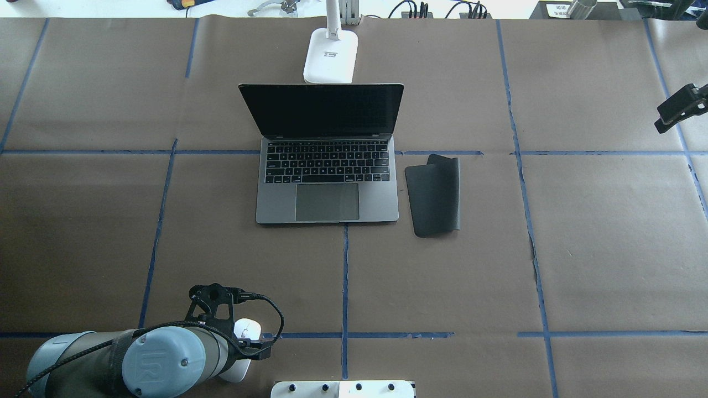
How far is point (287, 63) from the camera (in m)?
0.98
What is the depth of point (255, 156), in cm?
89.3
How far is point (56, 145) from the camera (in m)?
0.90
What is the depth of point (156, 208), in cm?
84.8
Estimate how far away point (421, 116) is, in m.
0.94
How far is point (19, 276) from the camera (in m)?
0.79
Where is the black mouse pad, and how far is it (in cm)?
(434, 186), 86.2 cm
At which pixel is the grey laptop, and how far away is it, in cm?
(327, 155), 89.0 cm
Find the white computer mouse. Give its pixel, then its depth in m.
(244, 328), 0.739 m
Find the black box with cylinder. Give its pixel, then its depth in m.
(576, 9), 1.078 m
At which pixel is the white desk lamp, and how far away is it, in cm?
(330, 57), 96.9 cm
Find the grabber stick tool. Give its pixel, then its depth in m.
(289, 6), 1.168 m
